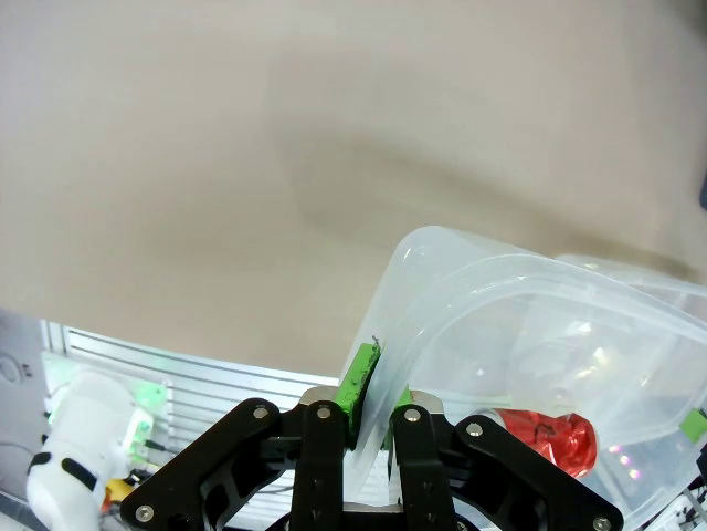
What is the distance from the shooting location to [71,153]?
285 millimetres

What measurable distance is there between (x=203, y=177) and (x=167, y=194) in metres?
0.04

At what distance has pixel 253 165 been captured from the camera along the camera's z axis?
12.29 inches

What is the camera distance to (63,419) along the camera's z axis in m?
0.46

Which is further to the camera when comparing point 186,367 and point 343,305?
point 186,367

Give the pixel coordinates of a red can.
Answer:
(546, 435)

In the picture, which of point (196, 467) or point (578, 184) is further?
point (578, 184)

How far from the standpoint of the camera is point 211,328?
372 millimetres

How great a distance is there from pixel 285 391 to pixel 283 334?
247mm

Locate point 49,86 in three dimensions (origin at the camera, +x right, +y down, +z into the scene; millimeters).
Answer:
(-272, -165, 255)

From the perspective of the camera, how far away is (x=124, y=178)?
0.30 metres

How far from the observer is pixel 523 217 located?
35.4 centimetres

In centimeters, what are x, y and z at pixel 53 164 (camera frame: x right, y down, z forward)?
(-27.6, -9.8, 28.6)

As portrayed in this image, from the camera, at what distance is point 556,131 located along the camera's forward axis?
1.050 feet

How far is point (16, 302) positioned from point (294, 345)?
1.086 feet

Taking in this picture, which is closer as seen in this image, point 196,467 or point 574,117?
point 196,467

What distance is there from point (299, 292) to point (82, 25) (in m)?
0.32

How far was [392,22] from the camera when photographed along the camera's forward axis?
272 millimetres
